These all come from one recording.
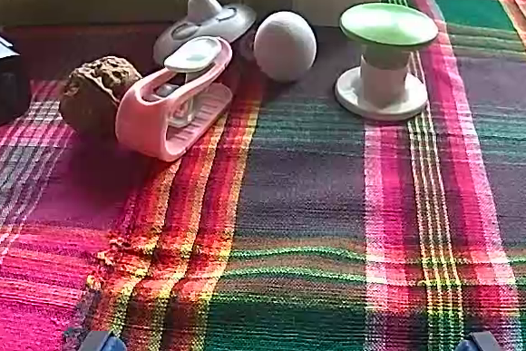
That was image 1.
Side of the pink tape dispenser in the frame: left.
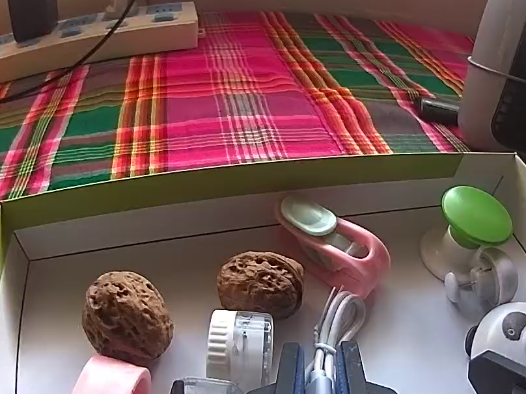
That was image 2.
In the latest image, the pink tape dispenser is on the right.
